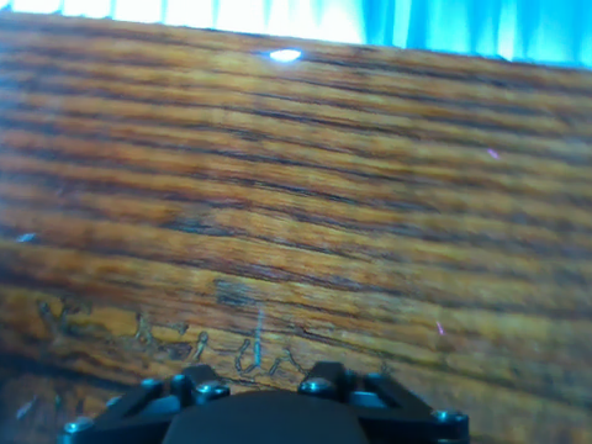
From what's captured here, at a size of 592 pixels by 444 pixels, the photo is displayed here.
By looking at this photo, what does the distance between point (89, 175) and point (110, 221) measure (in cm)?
3.9

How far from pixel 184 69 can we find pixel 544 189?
0.942ft

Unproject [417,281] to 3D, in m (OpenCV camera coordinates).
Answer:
(0.092, 0.045, 0.425)

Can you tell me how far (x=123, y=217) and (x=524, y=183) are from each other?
30.5 cm

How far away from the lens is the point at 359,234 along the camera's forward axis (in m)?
0.426

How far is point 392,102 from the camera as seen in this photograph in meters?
0.428

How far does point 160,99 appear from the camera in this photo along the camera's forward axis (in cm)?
42.6

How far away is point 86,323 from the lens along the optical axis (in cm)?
42.5

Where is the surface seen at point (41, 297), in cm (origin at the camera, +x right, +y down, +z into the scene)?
(-19.6, 5.8, 42.4)

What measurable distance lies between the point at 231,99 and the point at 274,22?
0.067 meters

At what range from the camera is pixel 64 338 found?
1.392ft

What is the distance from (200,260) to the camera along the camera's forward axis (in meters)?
0.426

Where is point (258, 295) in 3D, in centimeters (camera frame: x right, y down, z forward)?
(-2.9, 5.6, 42.6)

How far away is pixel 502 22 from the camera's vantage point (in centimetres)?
42.9

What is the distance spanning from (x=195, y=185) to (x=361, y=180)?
5.04 inches

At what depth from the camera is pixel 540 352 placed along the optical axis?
424mm

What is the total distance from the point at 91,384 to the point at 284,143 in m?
0.236

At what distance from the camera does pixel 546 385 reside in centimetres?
42.3
